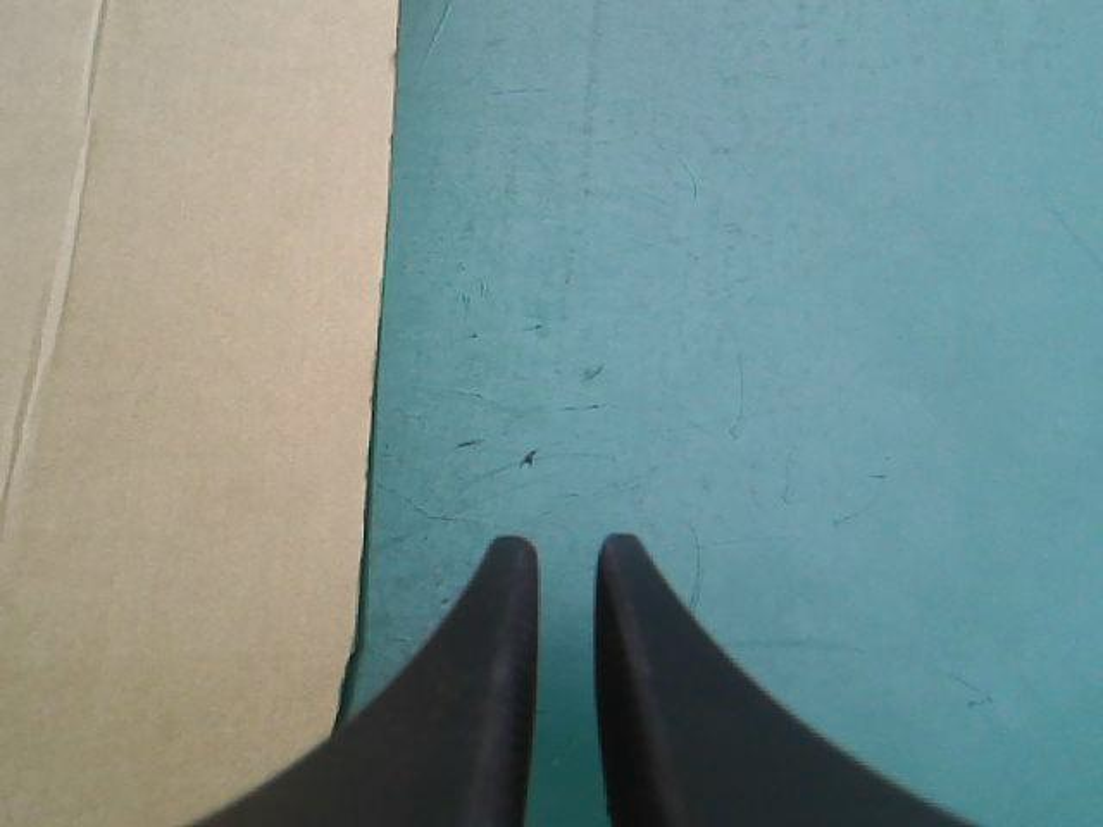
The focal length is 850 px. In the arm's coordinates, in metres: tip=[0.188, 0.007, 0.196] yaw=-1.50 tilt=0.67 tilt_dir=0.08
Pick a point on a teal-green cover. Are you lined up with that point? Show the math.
Teal-green cover: at (745, 288)
Spot straight below the gripper: (555, 620)
Gap right in the picture ≈ 0.059 m
Gap up in the picture ≈ 0.101 m
Picture right, in the arm's axes = (cos(yaw), sin(yaw)) = (cos(-1.50), sin(-1.50)) = (0.071, -0.997)
Picture up, in the arm's axes = (-sin(yaw), cos(yaw)) = (0.997, 0.071)
Move = gap right × picture right + gap up × picture up = 0.059 × (0.071, -0.997) + 0.101 × (0.997, 0.071) = (0.105, -0.052) m
Goal = tip + move = (0.188, 0.007) + (0.105, -0.052) = (0.293, -0.045) m
Distance to move = √(0.105² + (-0.052)²) = 0.117 m
Lined up (within 0.02 m)? 0.117 ≥ 0.02, so no
